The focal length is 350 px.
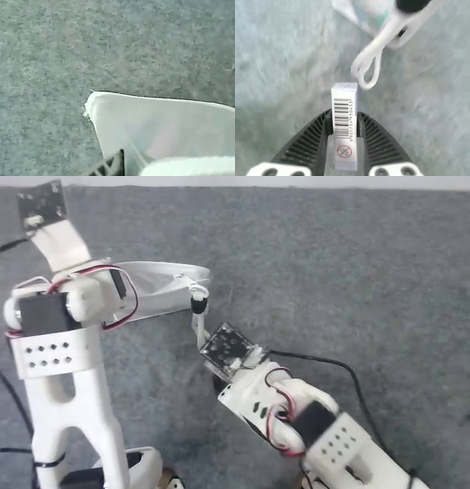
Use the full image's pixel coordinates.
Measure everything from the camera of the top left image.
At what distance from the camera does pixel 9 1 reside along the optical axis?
354 mm

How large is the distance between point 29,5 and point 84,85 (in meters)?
0.095

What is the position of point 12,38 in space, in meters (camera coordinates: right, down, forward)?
(-0.095, -0.044, 0.341)

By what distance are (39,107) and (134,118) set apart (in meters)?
0.089

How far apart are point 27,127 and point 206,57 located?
0.177m

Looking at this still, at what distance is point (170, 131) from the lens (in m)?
0.276

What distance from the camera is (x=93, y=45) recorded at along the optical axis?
13.31 inches

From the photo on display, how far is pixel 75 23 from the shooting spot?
1.134ft

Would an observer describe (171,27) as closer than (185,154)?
No

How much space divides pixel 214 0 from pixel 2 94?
0.222 metres

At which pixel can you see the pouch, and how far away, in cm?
(223, 134), 27.7 cm

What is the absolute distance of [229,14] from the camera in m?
0.348

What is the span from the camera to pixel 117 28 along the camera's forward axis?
0.343 meters

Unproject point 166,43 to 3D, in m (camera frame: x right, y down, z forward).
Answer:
(0.048, -0.043, 0.338)

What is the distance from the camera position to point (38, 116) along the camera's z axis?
0.317 metres

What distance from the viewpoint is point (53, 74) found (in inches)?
12.96
